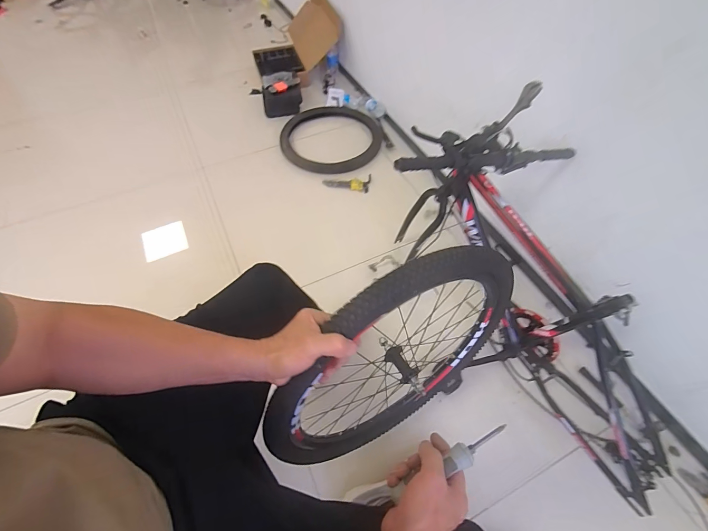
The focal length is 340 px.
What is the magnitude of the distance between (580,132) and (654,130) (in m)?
0.14

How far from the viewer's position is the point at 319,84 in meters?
1.90

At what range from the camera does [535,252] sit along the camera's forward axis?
78.9cm

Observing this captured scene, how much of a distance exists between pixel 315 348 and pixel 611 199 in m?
0.92

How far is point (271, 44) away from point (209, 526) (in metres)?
2.59

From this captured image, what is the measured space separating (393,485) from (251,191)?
1.36m

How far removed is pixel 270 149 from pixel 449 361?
1.28m

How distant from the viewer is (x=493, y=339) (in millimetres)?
1033

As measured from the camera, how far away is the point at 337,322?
0.43 metres

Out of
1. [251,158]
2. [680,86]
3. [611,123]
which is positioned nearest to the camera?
[680,86]

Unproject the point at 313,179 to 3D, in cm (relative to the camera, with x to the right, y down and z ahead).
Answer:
(-18.1, -38.6, 150.7)

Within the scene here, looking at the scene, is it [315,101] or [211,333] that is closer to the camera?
[211,333]

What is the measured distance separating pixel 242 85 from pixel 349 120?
2.462 feet

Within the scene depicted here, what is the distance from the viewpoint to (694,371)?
80.1cm

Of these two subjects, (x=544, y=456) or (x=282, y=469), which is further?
(x=544, y=456)

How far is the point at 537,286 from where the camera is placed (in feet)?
3.91

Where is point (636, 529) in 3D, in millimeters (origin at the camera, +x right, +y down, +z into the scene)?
(639, 596, 762)

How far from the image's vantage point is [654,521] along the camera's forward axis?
78.2cm

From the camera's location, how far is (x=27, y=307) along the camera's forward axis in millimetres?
314

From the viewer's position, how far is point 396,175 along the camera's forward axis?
1420mm

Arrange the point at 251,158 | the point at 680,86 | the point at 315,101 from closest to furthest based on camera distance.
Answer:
the point at 680,86, the point at 251,158, the point at 315,101

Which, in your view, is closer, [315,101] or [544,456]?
[544,456]

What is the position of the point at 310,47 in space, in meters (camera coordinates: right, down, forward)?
(-0.262, -1.313, 2.028)
